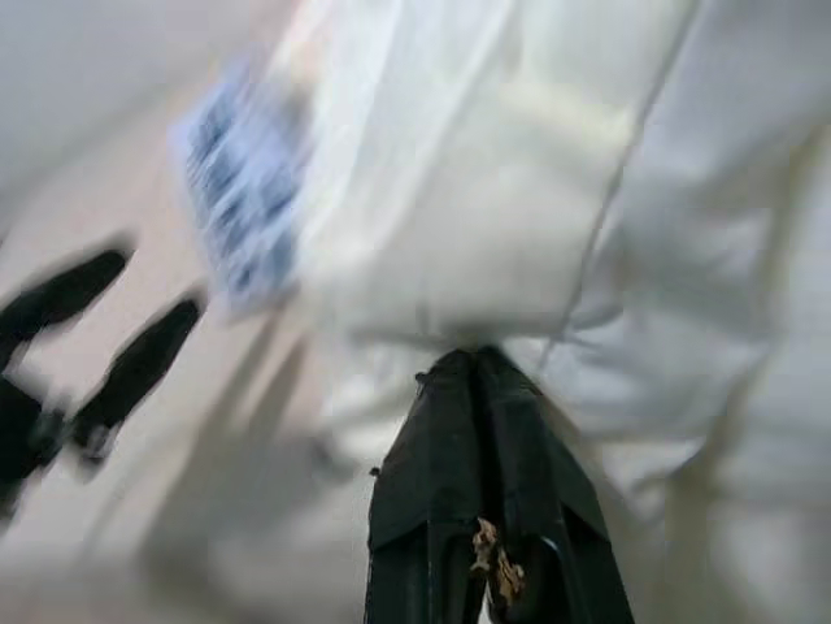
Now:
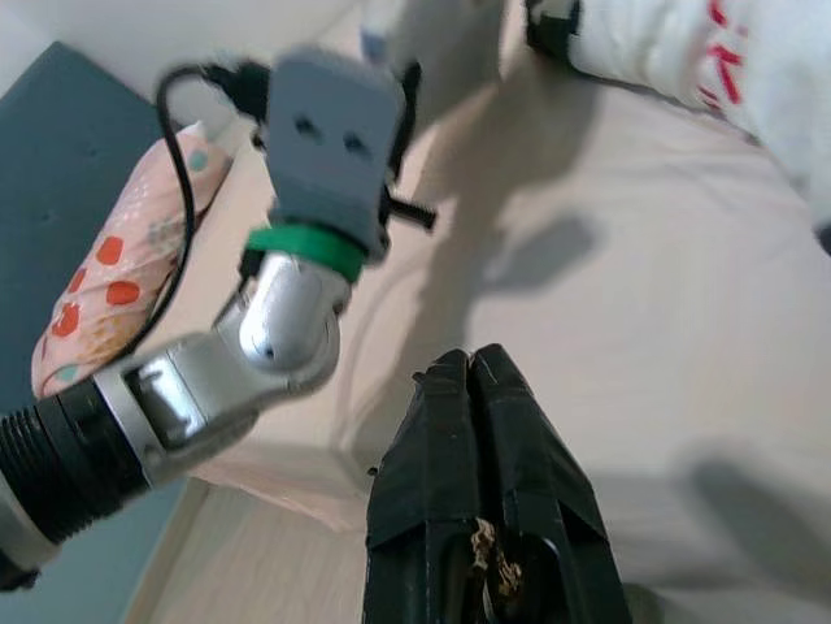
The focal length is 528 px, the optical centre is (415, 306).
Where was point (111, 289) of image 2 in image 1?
out of view
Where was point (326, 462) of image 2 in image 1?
[49, 571]
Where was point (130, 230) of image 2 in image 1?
out of view
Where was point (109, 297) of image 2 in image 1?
out of view
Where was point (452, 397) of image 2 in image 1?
on the gripper
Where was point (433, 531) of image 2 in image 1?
on the gripper
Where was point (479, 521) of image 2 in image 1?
on the gripper
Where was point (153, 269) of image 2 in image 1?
out of view
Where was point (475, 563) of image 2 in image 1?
on the gripper
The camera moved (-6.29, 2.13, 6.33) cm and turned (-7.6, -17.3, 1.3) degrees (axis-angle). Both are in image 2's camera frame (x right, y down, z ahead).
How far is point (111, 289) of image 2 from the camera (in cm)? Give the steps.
In image 1: out of view, so can't triangulate
Depth ≈ 98.4 cm
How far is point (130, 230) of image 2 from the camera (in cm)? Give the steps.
In image 1: out of view, so can't triangulate
Depth ≈ 100.5 cm
